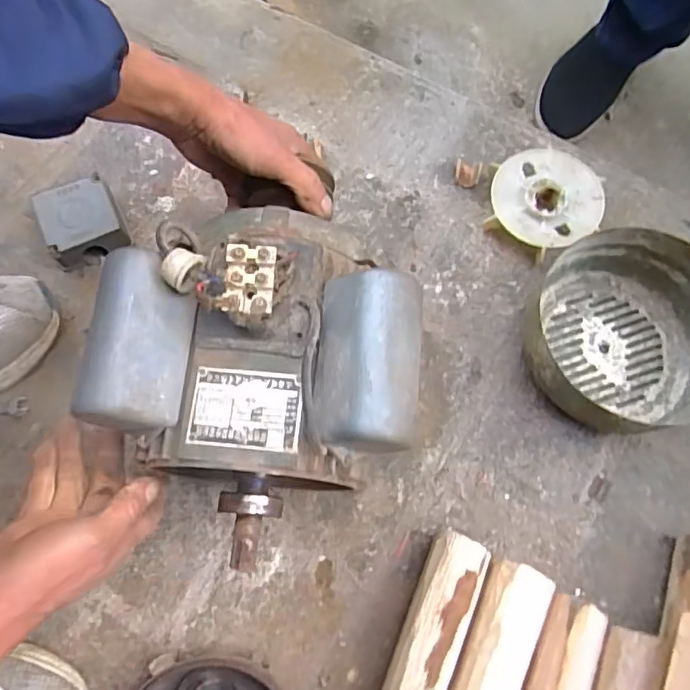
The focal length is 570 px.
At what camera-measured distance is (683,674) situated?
0.39 m

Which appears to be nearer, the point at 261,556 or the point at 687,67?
the point at 261,556

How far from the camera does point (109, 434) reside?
0.43 metres

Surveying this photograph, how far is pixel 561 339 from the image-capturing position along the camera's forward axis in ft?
1.80

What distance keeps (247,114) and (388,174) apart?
8.61 inches

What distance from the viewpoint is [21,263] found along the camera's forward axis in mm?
570

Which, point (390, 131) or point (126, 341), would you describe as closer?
point (126, 341)

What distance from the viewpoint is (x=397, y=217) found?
1.944 feet

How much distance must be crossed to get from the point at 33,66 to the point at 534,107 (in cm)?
70.6

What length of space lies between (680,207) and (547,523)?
35.7 cm

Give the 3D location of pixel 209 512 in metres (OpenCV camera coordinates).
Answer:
(-0.120, 0.148, 0.503)

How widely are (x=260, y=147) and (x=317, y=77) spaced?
0.27 meters

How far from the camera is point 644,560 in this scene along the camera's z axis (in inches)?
19.55

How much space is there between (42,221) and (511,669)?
22.38 inches

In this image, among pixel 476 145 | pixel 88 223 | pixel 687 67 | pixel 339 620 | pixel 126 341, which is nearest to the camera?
pixel 126 341

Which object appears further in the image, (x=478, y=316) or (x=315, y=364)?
(x=478, y=316)

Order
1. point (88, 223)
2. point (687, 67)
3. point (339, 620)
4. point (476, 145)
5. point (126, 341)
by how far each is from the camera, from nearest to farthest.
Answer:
point (126, 341) → point (339, 620) → point (88, 223) → point (476, 145) → point (687, 67)

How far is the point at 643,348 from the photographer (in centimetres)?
55.0

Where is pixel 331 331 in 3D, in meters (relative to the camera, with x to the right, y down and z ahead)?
(-0.009, -0.009, 0.372)

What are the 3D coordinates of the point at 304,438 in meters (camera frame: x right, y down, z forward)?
(-0.026, 0.059, 0.360)

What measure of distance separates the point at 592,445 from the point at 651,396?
2.94 inches

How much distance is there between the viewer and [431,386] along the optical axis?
0.54m

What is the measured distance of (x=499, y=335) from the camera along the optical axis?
551 mm
